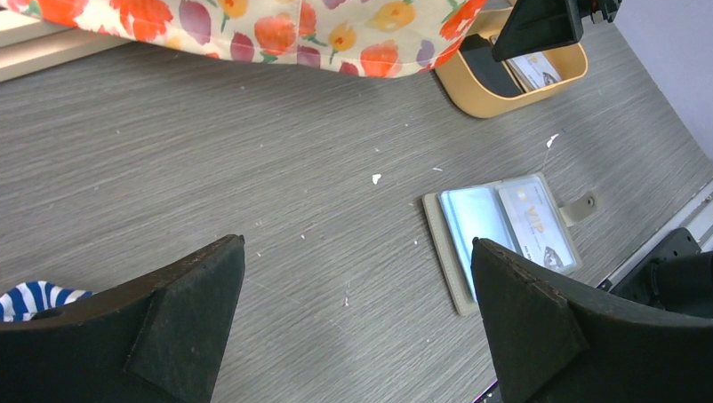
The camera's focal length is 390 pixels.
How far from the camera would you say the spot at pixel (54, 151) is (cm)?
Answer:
About 24.6 cm
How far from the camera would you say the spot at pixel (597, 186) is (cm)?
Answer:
About 42.9 cm
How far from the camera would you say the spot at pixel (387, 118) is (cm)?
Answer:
About 35.3 cm
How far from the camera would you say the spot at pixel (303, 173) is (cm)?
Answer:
About 30.4 cm
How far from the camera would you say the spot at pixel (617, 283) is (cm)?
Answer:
About 38.7 cm
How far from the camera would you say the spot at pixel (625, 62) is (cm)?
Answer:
About 54.9 cm
